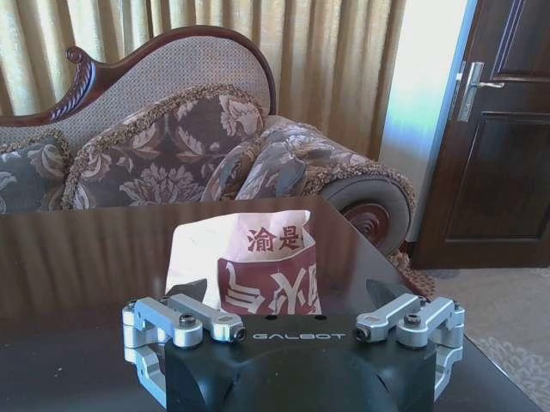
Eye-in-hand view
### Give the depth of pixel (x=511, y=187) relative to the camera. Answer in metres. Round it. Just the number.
1.6

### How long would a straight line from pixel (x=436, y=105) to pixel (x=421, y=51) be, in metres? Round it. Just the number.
0.3

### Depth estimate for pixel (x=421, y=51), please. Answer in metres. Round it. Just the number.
1.6

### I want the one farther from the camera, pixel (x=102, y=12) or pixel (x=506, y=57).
pixel (x=102, y=12)

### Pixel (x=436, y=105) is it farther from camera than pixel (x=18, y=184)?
Yep.

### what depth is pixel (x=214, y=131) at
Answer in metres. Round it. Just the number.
1.3

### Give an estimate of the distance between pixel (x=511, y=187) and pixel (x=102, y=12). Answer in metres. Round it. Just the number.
2.2

